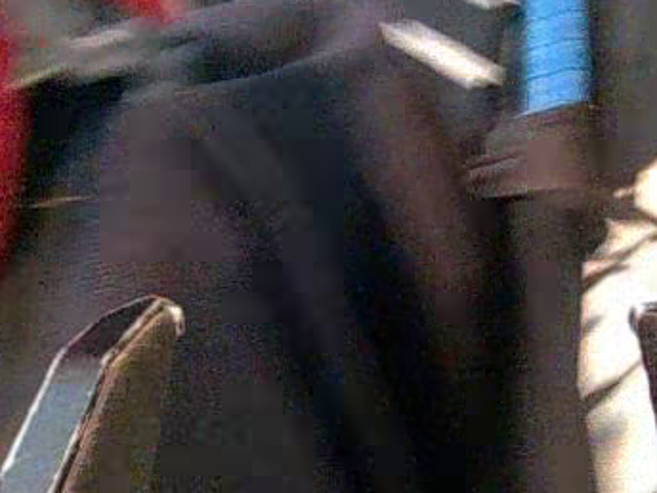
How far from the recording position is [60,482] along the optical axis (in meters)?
0.072

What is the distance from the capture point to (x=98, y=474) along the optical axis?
0.078 m

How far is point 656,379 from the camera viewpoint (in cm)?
10.4

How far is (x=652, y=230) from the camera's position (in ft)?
3.122

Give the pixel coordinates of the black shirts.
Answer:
(344, 346)

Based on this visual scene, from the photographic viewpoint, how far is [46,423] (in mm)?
78

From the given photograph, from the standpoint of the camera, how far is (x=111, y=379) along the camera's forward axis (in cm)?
8.5
